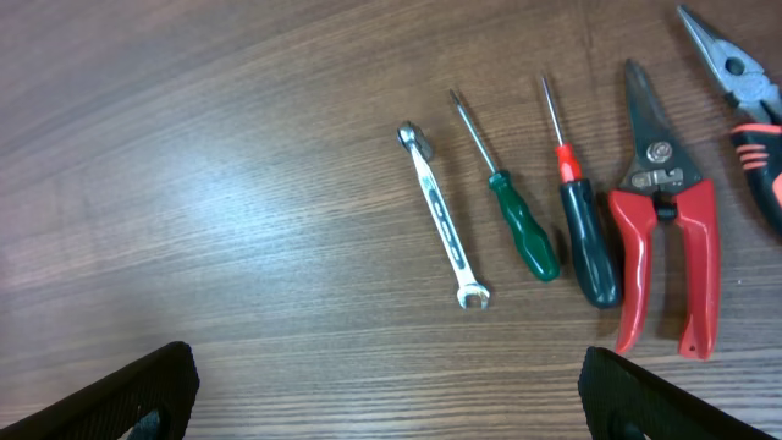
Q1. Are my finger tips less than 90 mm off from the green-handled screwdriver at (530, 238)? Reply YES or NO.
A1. NO

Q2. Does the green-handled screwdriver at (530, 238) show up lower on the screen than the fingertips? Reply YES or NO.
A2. NO

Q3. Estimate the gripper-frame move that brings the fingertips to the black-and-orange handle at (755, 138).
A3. 192 mm to the right, 24 mm up, 134 mm forward

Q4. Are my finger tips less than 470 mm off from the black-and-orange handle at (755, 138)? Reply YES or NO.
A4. YES

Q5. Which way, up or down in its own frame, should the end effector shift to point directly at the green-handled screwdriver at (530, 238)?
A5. down

